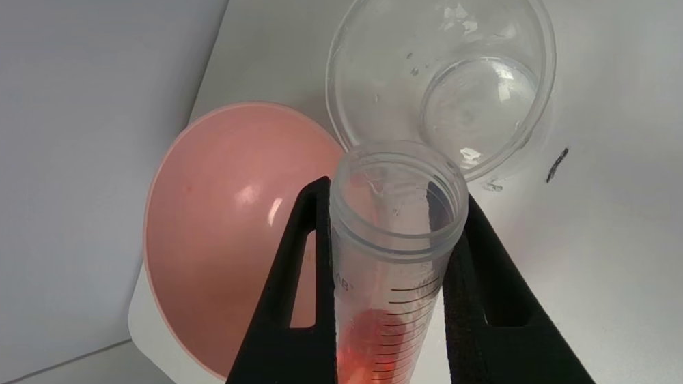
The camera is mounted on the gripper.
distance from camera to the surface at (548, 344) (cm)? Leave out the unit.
7
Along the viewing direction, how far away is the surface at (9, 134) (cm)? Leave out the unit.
24
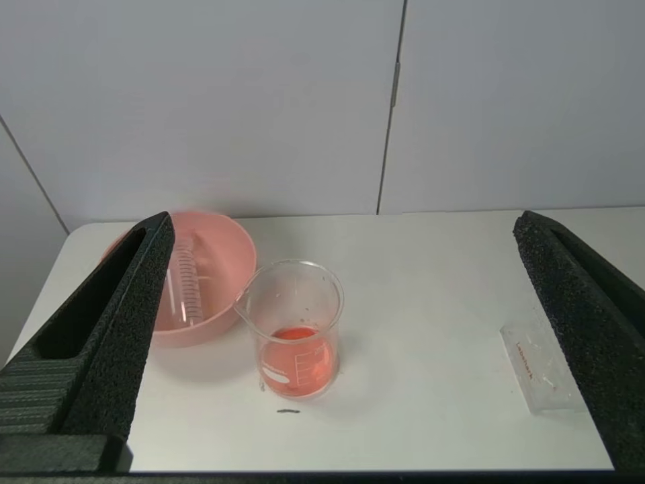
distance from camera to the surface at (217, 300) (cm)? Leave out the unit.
45
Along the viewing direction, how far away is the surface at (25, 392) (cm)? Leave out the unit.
7
